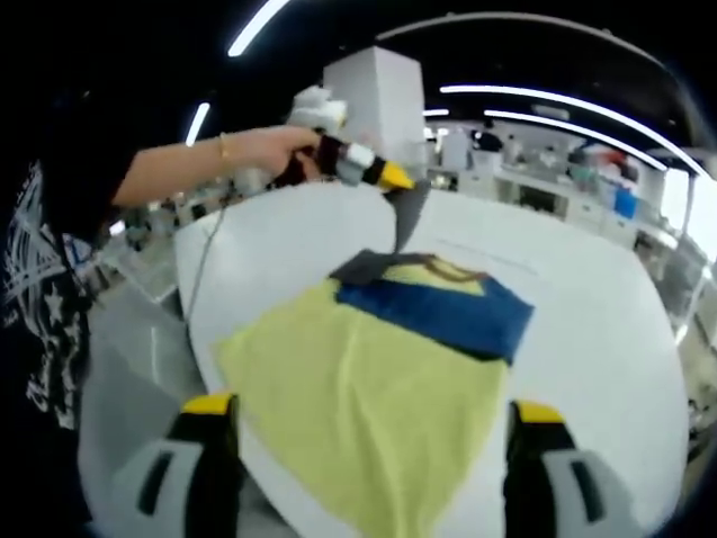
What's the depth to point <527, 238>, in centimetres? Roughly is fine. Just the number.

56

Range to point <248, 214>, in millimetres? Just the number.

1132

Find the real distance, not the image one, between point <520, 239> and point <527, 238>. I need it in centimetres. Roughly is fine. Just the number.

3

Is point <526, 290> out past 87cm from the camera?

No

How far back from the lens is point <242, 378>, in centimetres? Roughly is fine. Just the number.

26

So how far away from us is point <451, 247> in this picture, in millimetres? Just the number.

530

